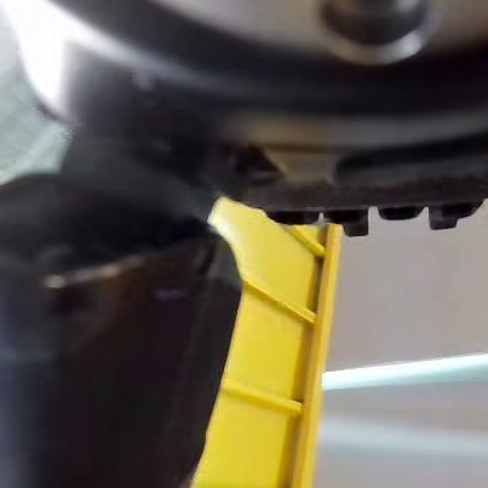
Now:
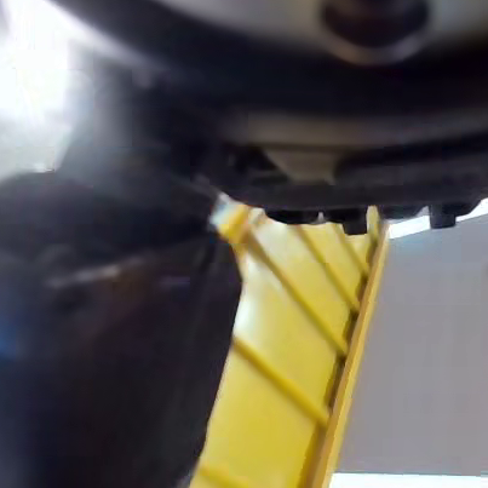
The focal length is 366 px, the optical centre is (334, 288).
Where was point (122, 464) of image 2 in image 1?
on the gripper
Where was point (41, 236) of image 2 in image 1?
on the gripper
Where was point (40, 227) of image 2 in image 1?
on the gripper
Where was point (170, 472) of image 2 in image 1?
on the gripper
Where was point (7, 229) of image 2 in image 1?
on the gripper
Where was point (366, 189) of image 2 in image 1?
on the gripper
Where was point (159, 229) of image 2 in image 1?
on the gripper
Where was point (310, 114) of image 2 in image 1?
on the gripper
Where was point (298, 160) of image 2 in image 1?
on the gripper
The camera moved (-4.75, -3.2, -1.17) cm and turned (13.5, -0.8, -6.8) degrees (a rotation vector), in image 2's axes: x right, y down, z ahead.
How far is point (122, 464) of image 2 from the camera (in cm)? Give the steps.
In image 1: it moves with the camera, so can't triangulate
Estimated depth: about 5.5 cm
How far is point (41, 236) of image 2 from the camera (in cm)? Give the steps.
In image 1: it moves with the camera, so can't triangulate
Estimated depth: about 4.5 cm
